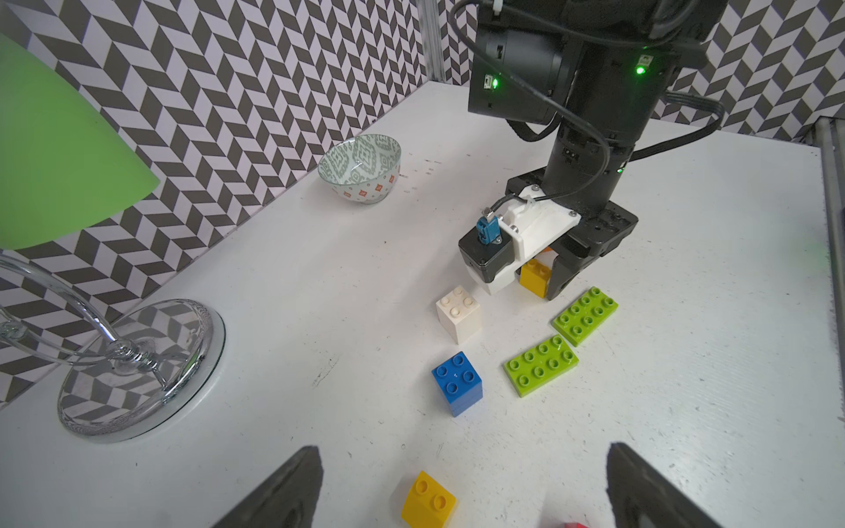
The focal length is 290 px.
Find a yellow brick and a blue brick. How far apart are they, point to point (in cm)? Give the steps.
Yellow brick: pixel (429, 503), depth ≈ 21.1 cm
Blue brick: pixel (456, 376), depth ≈ 24.2 cm
Difference across the image ≈ 7.7 cm
Depth difference = 24.2 - 21.1 = 3.1 cm
Distance = √(difference across the image² + depth difference²) = √(7.7² + 3.1²) = 8.3 cm
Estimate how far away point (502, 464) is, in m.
0.235
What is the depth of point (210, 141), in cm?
38.5
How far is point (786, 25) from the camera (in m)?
0.413
